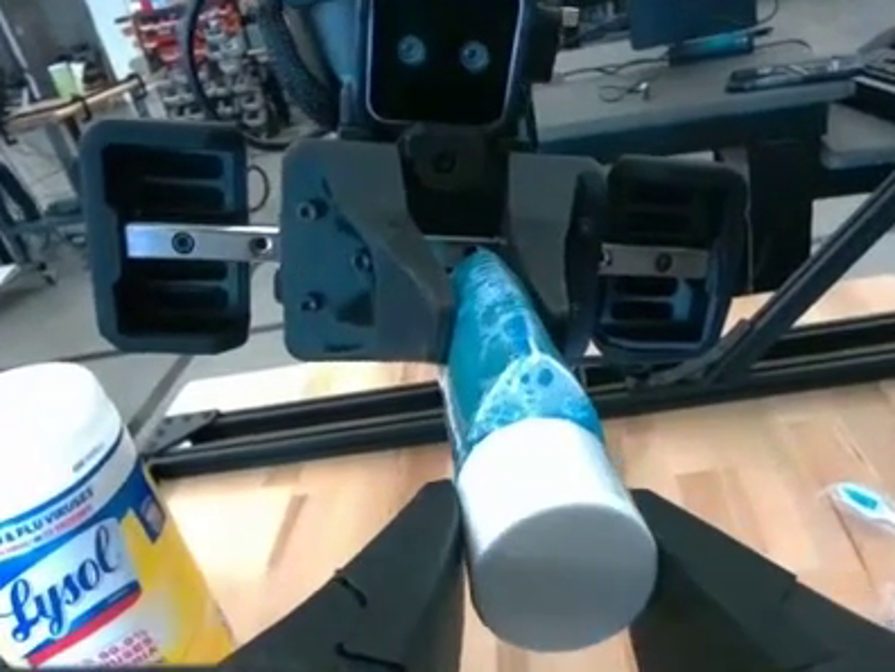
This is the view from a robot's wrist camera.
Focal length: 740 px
Input: Adding atmospheric haze in post, where far objects fade toward gray, which of the blue tube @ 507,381 or the white-lidded canister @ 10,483 would fade more toward gray?
Output: the white-lidded canister
Input: From the camera, which is not to the right of the other, the white cap @ 557,537 or the white-lidded canister?
Output: the white-lidded canister
Input: Trimming the image upward from its lower edge, which of the blue tube or the white-lidded canister is the last to be trimmed off?
Output: the blue tube
Input: Suppose a leash fixed at the camera lets a toy go as far as the white-lidded canister at most. Could the toy get to the white cap @ 557,537?
Output: yes
Input: Reading the image from right to left, which do you come to first, the white-lidded canister or the white cap @ 557,537?
Output: the white cap
